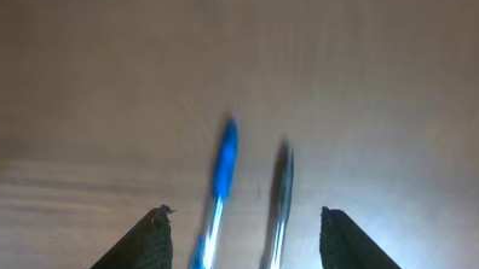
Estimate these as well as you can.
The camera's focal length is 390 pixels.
For the blue pen at (201, 267) to get to the grey pen at (284, 165), it must be dragged across the image to the right.
the on-screen vertical direction for getting the grey pen at (284, 165) to the blue pen at (201, 267) is down
